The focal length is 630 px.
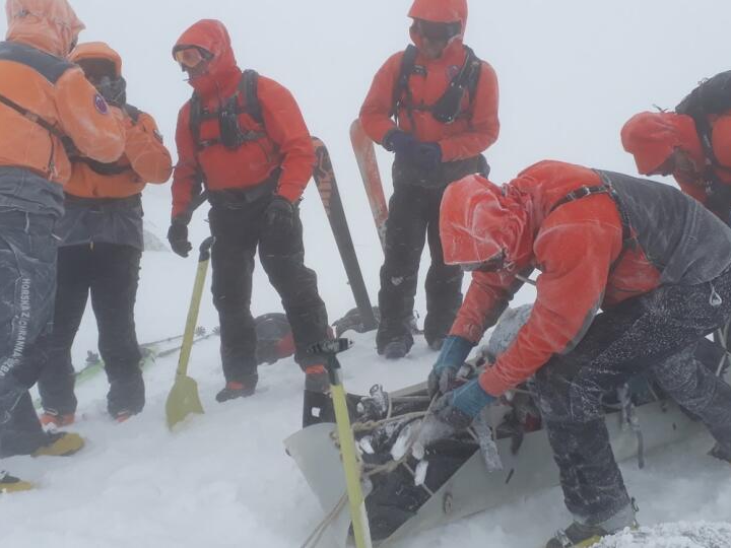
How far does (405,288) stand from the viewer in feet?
15.5

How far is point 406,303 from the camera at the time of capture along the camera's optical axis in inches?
189

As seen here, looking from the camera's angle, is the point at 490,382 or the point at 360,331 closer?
the point at 490,382

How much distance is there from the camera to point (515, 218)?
226 cm

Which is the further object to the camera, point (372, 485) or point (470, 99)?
point (470, 99)

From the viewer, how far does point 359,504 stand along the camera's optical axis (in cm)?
226

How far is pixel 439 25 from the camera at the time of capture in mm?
4098

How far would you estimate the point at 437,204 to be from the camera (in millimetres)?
4454

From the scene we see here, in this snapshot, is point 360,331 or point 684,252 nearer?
point 684,252

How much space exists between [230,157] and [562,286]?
8.06ft

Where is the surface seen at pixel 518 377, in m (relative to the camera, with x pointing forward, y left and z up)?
(2.39, -0.58, -0.39)

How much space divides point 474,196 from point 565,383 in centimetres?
87

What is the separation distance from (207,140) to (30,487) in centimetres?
221

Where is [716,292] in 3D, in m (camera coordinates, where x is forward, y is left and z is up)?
(2.56, -1.42, -0.08)

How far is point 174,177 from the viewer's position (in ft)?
13.7

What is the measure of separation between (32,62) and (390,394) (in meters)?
2.34

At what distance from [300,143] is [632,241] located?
86.8 inches

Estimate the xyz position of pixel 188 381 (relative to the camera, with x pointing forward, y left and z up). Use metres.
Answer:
(3.88, 1.10, -0.67)

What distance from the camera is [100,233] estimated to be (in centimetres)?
373

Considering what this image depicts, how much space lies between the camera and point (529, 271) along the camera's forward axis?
2.61 meters

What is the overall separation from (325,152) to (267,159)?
53.5 inches

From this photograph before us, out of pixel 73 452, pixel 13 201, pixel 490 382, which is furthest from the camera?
pixel 73 452

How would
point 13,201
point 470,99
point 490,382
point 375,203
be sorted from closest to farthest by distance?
1. point 490,382
2. point 13,201
3. point 470,99
4. point 375,203
